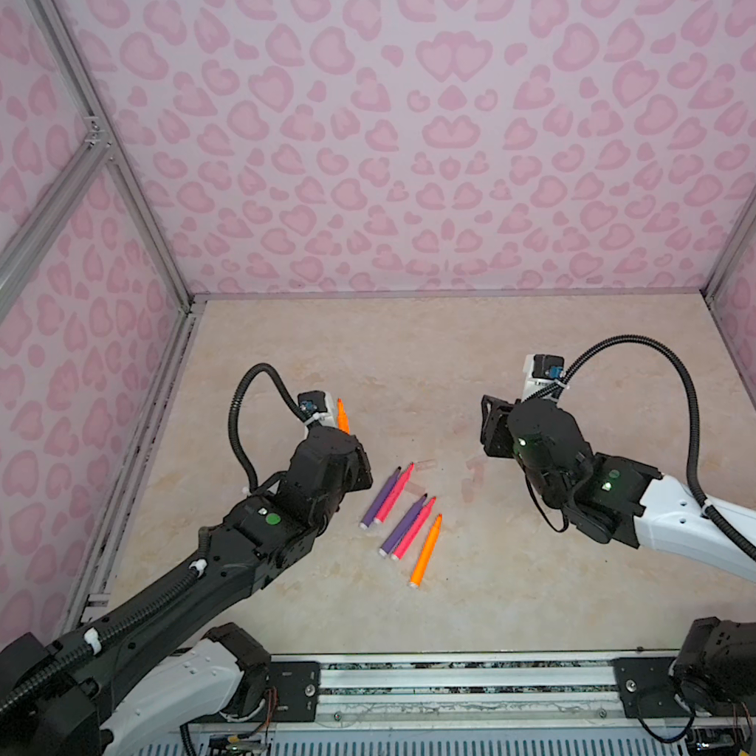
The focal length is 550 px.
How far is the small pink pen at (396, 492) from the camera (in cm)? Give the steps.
Actual span ≈ 11.6 cm
Opposite edges: (377, 521), (415, 464)
Apparent span = √((415 - 377)² + (521 - 464)²) = 69 px
Depth = focal length × actual span / apparent span = 550 × 11.6 / 69 = 92.5 cm
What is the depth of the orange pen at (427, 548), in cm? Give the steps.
Actual span ≈ 11.8 cm
Opposite edges: (413, 585), (441, 512)
Apparent span = √((441 - 413)² + (585 - 512)²) = 78 px
Depth = focal length × actual span / apparent span = 550 × 11.8 / 78 = 83.2 cm
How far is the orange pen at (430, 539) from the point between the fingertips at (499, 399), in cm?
26.1
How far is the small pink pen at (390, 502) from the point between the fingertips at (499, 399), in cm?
27.2
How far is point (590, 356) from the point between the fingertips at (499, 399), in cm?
17.7
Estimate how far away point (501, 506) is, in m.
0.92
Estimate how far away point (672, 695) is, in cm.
73.8
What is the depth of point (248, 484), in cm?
64.0
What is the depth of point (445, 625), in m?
0.81
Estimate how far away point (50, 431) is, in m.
0.85
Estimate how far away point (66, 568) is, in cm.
87.6
